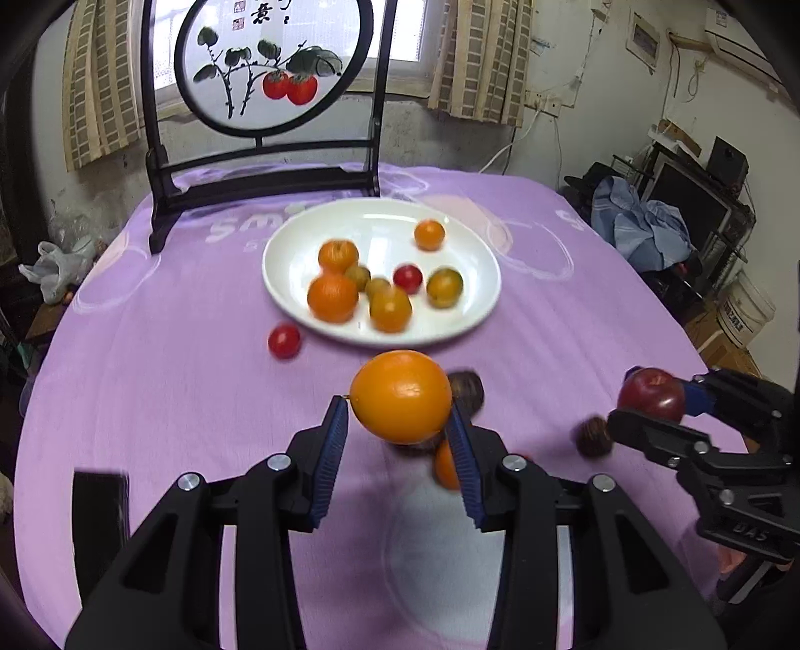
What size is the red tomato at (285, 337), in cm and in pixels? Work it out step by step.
True size ≈ 3.2 cm
Edge pixels: (285, 322), (285, 360)
Size in pixels = 360 - 322 = 38 px
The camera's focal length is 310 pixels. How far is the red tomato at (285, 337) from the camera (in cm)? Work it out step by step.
Distance from the camera = focal length × true size / size in pixels = 310 × 3.2 / 38 = 26.1 cm
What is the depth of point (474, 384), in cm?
23.2
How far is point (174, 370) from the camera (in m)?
0.225
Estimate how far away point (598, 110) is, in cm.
88.8
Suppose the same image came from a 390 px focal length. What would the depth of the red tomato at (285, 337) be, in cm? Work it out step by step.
Distance from the camera = focal length × true size / size in pixels = 390 × 3.2 / 38 = 32.8 cm
